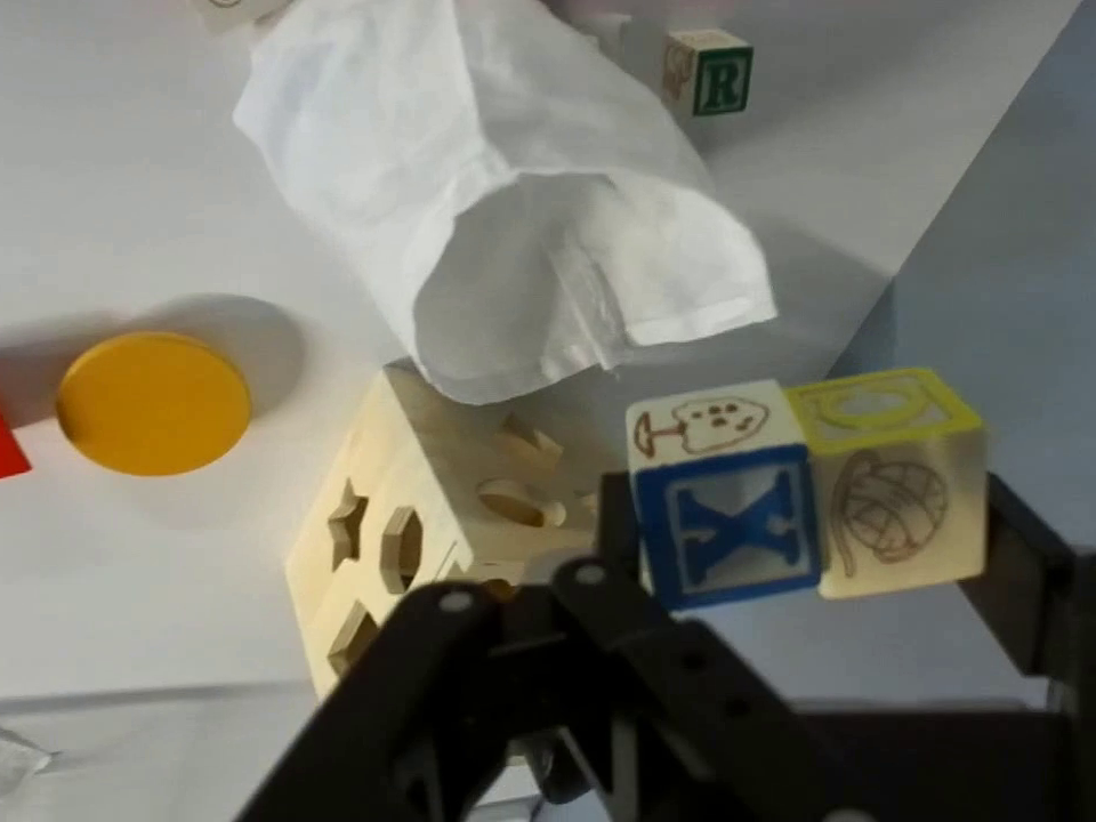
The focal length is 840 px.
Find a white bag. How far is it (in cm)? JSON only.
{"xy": [477, 155], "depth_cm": 21.3}
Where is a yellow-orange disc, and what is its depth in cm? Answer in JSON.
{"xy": [153, 392], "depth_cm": 35.5}
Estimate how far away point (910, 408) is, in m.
0.149
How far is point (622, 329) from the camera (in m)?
0.307
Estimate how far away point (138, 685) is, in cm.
47.4
